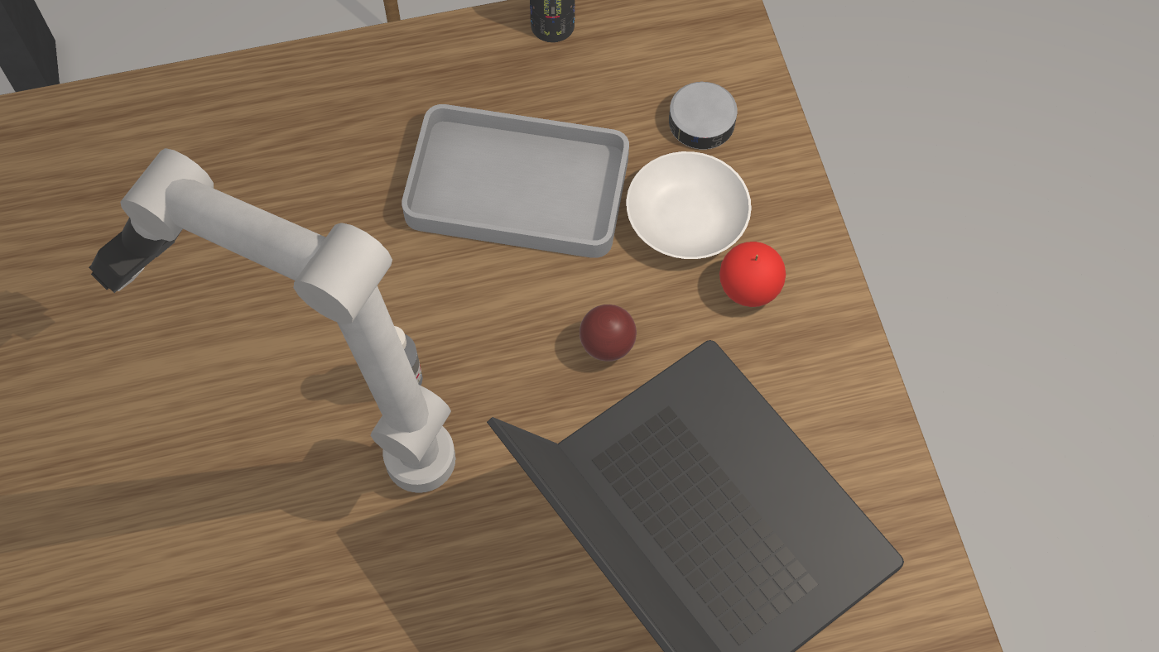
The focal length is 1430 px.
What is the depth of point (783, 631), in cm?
153.8
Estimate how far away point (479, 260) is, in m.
1.748
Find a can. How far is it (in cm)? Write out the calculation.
Pixel: (702, 115)
Endpoints: (669, 115), (736, 115)
Size in pixels = 736 - 669 = 67 px
Actual size ≈ 8.4 cm
Distance from the camera = focal length * actual size / size in pixels = 1430 * 8.4 / 67 = 179.3 cm
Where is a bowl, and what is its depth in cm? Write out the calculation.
Pixel: (689, 205)
Endpoints: (627, 205), (750, 205)
Size in pixels = 750 - 627 = 123 px
Actual size ≈ 15.1 cm
Distance from the camera = focal length * actual size / size in pixels = 1430 * 15.1 / 123 = 175.6 cm
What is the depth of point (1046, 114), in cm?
298.7
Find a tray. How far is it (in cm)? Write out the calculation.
Pixel: (516, 180)
Endpoints: (412, 163), (621, 196)
Size in pixels = sqrt((621 - 412)^2 + (196 - 163)^2) = 212 px
Actual size ≈ 26.6 cm
Distance from the camera = focal length * actual size / size in pixels = 1430 * 26.6 / 212 = 179.4 cm
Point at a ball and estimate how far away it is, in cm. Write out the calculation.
Pixel: (608, 333)
Endpoints: (579, 333), (636, 333)
Size in pixels = 636 - 579 = 57 px
Actual size ≈ 6.5 cm
Distance from the camera = focal length * actual size / size in pixels = 1430 * 6.5 / 57 = 163.1 cm
